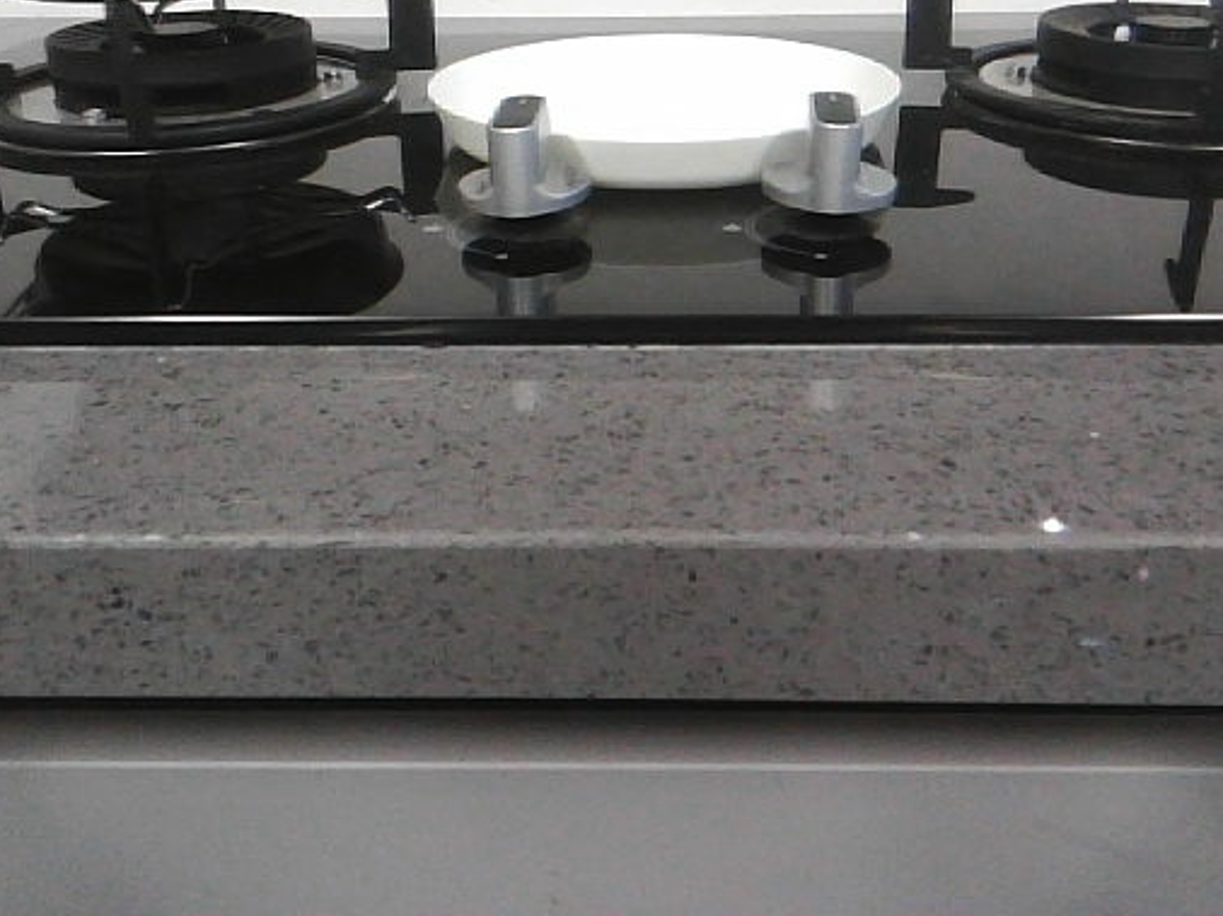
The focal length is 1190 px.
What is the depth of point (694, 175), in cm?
39.3
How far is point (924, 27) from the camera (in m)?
0.531
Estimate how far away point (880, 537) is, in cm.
23.2
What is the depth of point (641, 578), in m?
0.236
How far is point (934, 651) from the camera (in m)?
0.241
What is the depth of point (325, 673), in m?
0.246
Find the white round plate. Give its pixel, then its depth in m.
(750, 90), 0.537 m
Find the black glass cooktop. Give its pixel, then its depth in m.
(603, 182), 0.397 m
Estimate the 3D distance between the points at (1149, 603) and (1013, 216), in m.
0.632
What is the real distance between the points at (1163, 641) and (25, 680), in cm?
23.4
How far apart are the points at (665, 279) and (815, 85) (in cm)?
35.6
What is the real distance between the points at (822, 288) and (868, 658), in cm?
14.2
